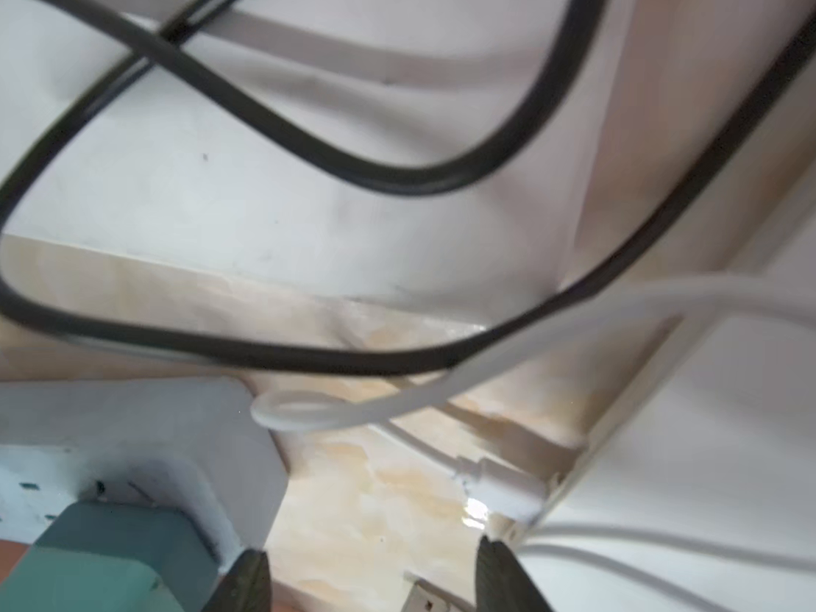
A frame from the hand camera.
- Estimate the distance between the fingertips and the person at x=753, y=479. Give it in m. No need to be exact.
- not visible
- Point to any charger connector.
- x=501, y=494
